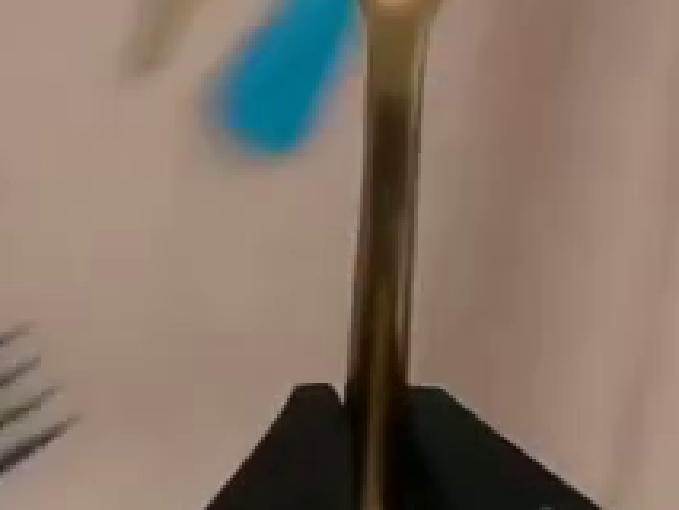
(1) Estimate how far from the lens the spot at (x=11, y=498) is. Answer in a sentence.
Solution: The distance between the lens and the spot at (x=11, y=498) is 0.20 meters.
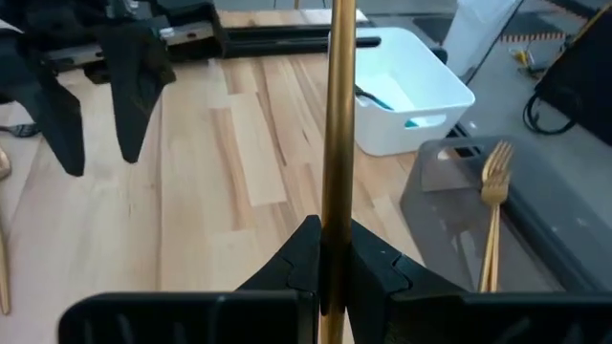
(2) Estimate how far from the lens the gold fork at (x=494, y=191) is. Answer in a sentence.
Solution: The distance between the lens and the gold fork at (x=494, y=191) is 0.32 meters.
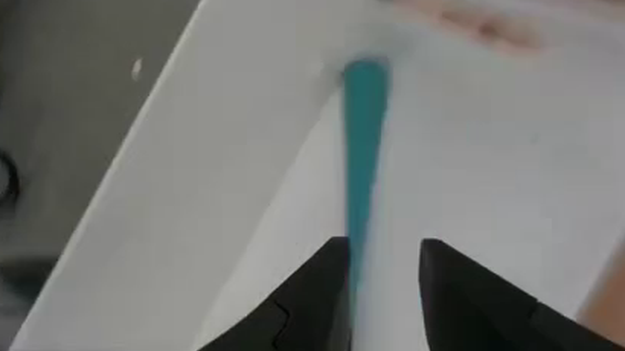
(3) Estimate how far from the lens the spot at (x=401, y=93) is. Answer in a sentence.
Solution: The distance between the lens and the spot at (x=401, y=93) is 0.20 meters.
